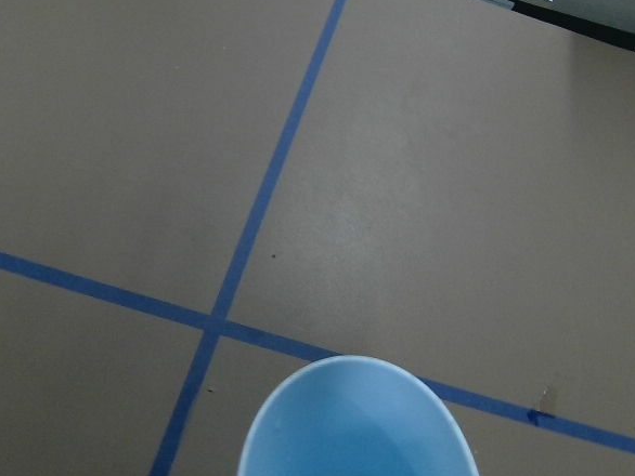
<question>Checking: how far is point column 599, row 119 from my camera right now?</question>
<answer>45 centimetres</answer>
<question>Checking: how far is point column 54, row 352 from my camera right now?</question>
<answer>28 centimetres</answer>
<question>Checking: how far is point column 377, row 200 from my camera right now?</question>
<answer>37 centimetres</answer>
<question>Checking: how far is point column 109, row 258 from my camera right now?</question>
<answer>31 centimetres</answer>
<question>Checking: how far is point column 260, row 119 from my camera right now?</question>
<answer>38 centimetres</answer>
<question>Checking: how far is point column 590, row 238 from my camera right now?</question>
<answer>39 centimetres</answer>
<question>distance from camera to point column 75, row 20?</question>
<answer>39 centimetres</answer>
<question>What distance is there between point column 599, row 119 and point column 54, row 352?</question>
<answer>47 centimetres</answer>
